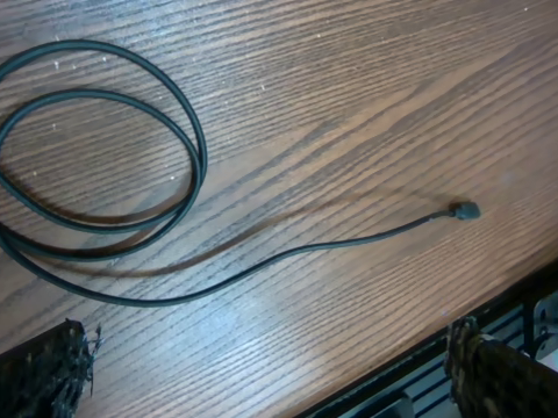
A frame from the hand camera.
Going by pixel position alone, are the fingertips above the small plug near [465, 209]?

No.

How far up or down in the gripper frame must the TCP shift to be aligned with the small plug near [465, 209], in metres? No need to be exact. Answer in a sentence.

It's 0.05 meters down.

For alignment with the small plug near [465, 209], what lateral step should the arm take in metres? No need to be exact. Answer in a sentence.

That's 0.14 meters to the right.

